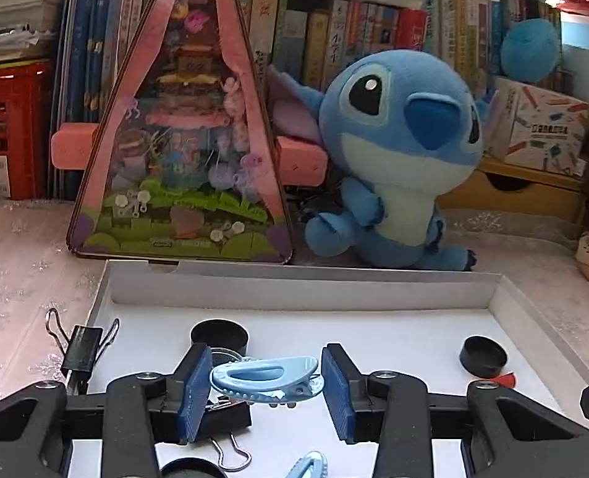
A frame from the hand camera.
> Of the two, the blue plush toy at pixel (x=396, y=158) and the light blue hair clip at pixel (x=264, y=379), which one is farther back?
the blue plush toy
> What's the distance to the pink triangular toy case at pixel (x=183, y=126) from the camera position?
approx. 0.334 m
> The blue plush toy at pixel (x=396, y=158) and the pink triangular toy case at pixel (x=183, y=126): distance?
approx. 0.165 m
> What distance separates the white shallow tray at pixel (x=304, y=287) from the camera?
approx. 0.319 m
> Is it the case that point (x=285, y=413) is closer to the camera than point (x=68, y=162)? Write 1 for yes and 0 for no.
1
> Depth estimate for point (x=1, y=155), please.
approx. 0.380 m
> Give the depth of point (x=19, y=201) relative to the camera.
approx. 0.388 m
> Please report the distance between the lens and point (x=525, y=209).
approx. 0.509 m
